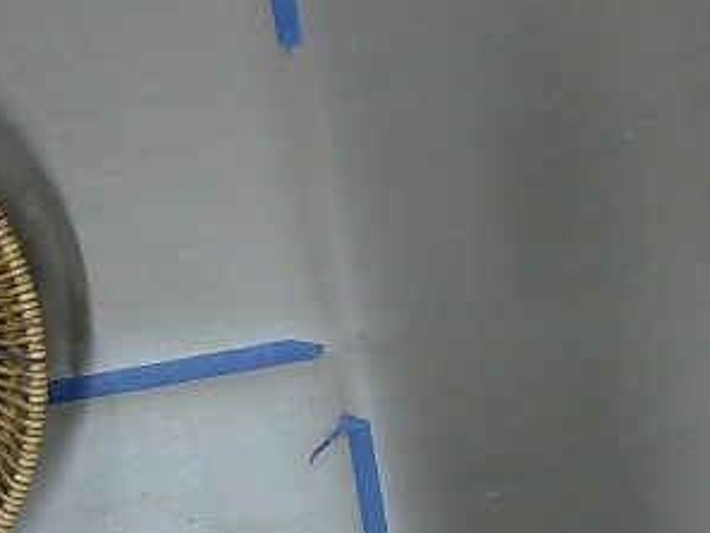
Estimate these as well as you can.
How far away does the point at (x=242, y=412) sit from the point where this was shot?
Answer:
452 millimeters.
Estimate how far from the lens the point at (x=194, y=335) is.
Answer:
451 millimeters.
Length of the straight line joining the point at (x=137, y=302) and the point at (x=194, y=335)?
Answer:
27 millimeters.
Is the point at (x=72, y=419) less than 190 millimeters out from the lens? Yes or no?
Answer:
No.
